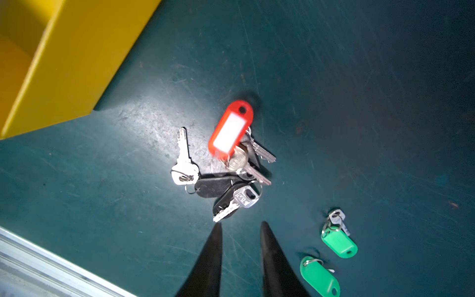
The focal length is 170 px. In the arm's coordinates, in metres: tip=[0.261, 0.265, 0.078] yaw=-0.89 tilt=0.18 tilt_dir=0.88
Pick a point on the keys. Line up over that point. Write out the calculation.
Keys: pixel (229, 164)
Where the gripper would land: (239, 178)
Gap right in the picture ≈ -0.009 m
Gap up in the picture ≈ 0.015 m
Picture right, in the arm's axes = (cos(yaw), sin(yaw)) = (cos(-0.89), sin(-0.89)) = (0.629, -0.777)
Picture up, in the arm's axes = (-sin(yaw), cos(yaw)) = (0.777, 0.629)
Move = gap right * picture right + gap up * picture up = -0.009 * (0.629, -0.777) + 0.015 * (0.777, 0.629) = (0.006, 0.016) m
Target = tip + move = (0.261, 0.265) + (0.006, 0.016) = (0.267, 0.281) m
Length of the move = sqrt(0.006^2 + 0.016^2) = 0.017 m
Lined up to begin with (within 0.02 m)? 0.017 < 0.02, so yes
